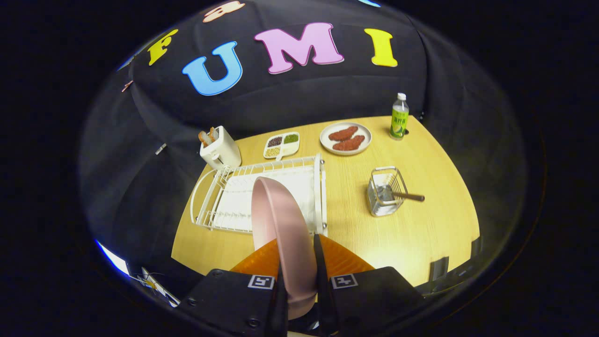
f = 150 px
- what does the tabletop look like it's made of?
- it looks like it's made of light-colored wood.
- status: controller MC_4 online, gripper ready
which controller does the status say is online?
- the status says controller MC_4 is online.
- Is the spot at (325, 250) nearer to the camera than the white dish rack at (237, 198), or the other way round?
- The spot at (325, 250), I think.
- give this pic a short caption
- gripper holding a pink dish over a table
- Give the 3D distance separating the spot at (408, 196) and the table at (421, 234).
- My estimate is 14.5 cm.
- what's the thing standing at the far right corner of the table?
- a green bottle with a white cap
- Tell me the distance from the viewpoint to the table at (421, 234).
- The camera is 26.7 cm from the table at (421, 234).
